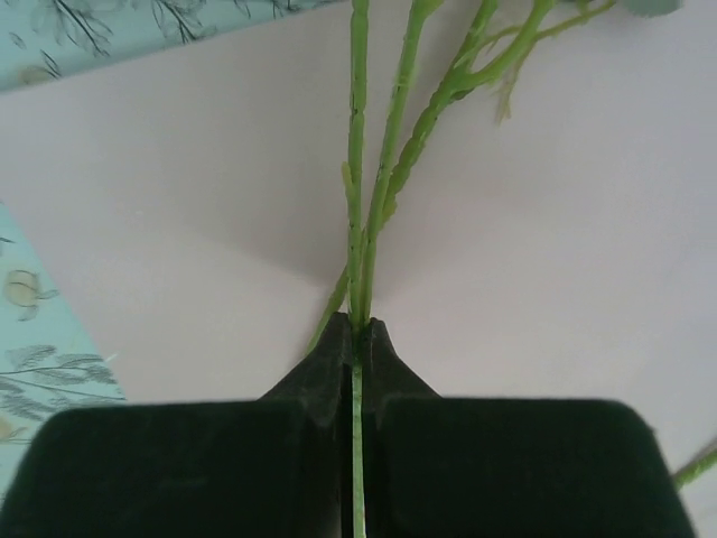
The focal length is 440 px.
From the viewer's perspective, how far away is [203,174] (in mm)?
139

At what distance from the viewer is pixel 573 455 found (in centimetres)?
3.1

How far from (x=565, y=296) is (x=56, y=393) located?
19.7 cm

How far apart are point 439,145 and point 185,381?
12.6cm

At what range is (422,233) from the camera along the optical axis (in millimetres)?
154

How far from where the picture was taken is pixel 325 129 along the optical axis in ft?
0.453

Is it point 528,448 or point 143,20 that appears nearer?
point 528,448

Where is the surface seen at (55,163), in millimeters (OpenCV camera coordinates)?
(-92, -33, 134)

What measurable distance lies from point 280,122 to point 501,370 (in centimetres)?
12.8

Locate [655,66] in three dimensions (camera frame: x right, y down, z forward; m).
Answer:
(0.099, -0.066, 0.142)

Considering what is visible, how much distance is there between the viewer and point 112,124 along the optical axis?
131 millimetres

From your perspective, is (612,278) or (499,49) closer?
(499,49)

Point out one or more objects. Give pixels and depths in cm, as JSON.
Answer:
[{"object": "paper", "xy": [560, 224], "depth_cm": 15.9}, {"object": "held stems", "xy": [359, 168], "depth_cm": 14.2}]

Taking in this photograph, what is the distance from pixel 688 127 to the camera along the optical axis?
0.493 feet

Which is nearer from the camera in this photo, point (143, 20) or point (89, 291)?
point (143, 20)

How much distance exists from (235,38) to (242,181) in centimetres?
4.1

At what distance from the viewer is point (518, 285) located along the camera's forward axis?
0.543 ft

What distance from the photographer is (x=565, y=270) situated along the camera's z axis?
0.165 meters
